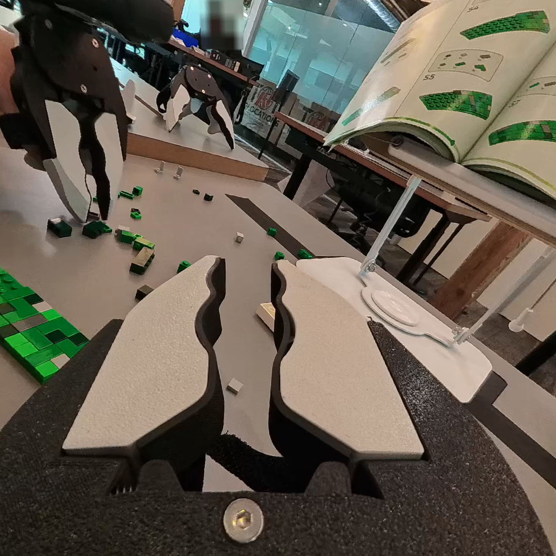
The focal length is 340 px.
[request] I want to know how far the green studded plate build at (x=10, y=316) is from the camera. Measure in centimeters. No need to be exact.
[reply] around 17 centimeters
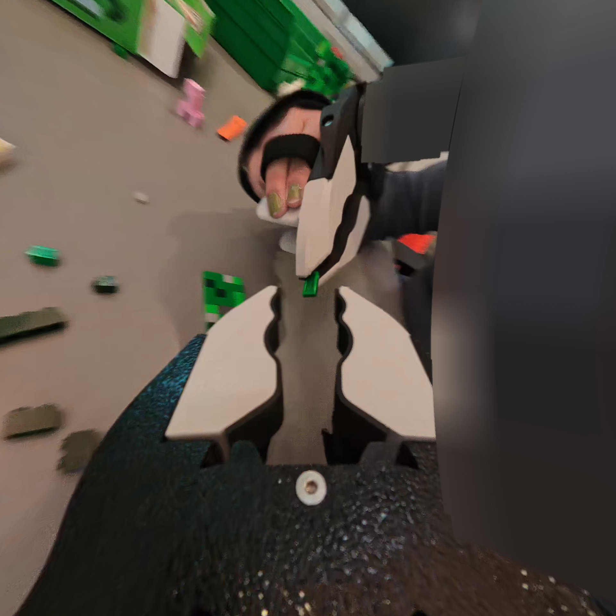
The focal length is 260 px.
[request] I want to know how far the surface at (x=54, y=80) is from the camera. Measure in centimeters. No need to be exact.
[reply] around 23 centimeters
